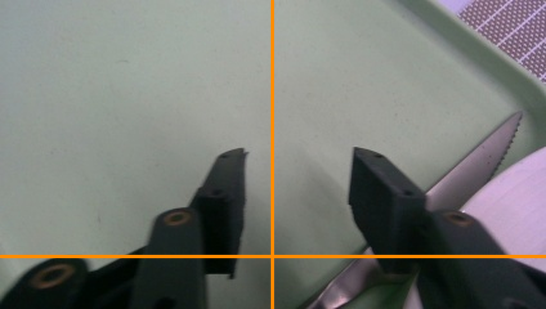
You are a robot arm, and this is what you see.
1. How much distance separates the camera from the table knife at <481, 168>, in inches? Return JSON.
{"value_in": 5.1}
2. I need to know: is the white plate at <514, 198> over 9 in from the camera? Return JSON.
{"value": false}
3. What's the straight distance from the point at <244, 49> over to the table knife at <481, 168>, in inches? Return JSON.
{"value_in": 5.3}
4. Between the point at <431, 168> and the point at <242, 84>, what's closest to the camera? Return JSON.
{"value": "point at <431, 168>"}
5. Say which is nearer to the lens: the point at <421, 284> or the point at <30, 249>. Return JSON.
{"value": "point at <421, 284>"}
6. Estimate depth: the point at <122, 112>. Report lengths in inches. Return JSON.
{"value_in": 6.4}
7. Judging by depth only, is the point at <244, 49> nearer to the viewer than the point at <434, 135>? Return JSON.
{"value": false}
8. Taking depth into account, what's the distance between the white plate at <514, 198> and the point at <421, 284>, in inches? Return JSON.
{"value_in": 2.3}
